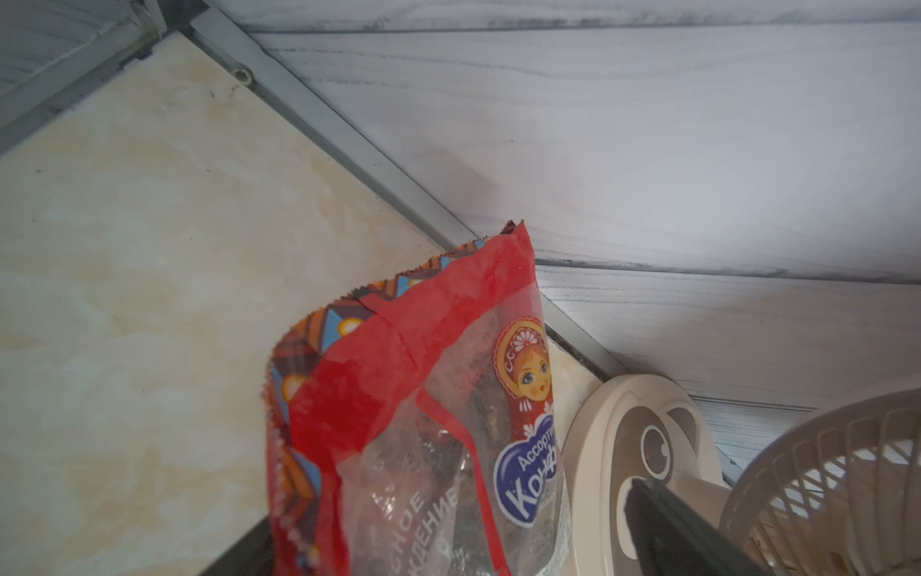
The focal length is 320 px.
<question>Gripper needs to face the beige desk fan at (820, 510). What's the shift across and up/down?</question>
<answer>16.7 centimetres to the right; 6.5 centimetres down</answer>
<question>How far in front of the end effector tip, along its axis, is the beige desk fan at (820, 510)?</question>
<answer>2.9 centimetres</answer>
